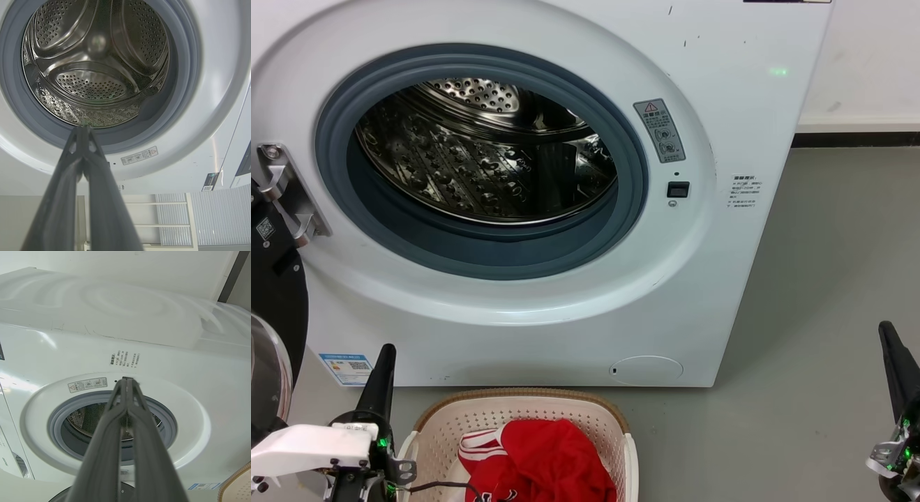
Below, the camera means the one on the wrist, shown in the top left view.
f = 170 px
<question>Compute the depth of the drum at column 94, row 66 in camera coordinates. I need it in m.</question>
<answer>0.672 meters</answer>
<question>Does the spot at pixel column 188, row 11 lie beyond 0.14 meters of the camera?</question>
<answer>yes</answer>
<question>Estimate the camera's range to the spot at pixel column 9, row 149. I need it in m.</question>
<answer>0.354 meters</answer>
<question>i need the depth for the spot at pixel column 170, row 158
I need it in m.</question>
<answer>0.407 meters</answer>
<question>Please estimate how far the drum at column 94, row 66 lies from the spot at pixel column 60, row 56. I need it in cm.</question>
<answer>13.9 centimeters</answer>
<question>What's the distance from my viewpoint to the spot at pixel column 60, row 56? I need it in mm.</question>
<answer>633 millimeters</answer>
